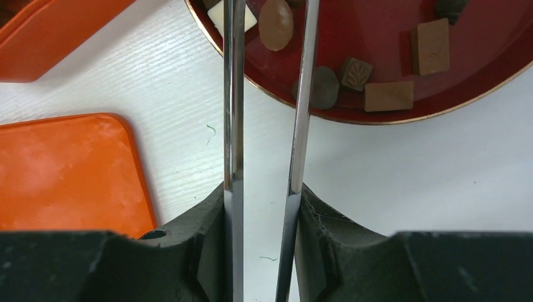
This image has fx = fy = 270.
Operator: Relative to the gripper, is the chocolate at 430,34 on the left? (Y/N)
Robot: N
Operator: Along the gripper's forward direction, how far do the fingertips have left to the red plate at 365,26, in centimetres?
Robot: 12.3
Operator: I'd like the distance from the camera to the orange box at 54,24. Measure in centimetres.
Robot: 18.6
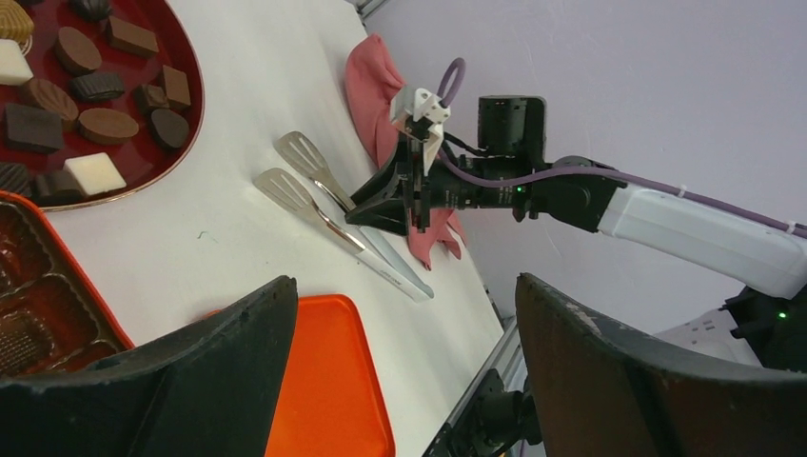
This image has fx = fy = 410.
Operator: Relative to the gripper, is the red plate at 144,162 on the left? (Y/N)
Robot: Y
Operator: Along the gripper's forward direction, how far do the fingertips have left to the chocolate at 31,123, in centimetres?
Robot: 13.9
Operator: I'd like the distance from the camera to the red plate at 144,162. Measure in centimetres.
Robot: 32.5
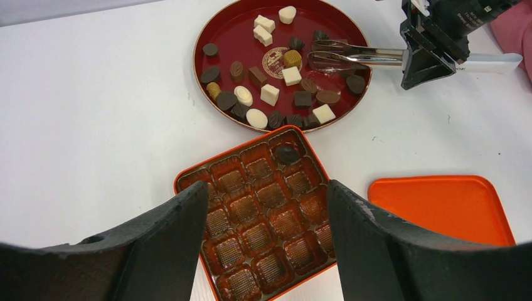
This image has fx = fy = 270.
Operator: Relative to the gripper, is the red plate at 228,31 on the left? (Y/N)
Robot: Y
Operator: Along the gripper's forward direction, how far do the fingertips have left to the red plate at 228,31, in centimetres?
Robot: 41.0
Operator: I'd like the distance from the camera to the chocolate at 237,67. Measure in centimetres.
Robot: 45.4
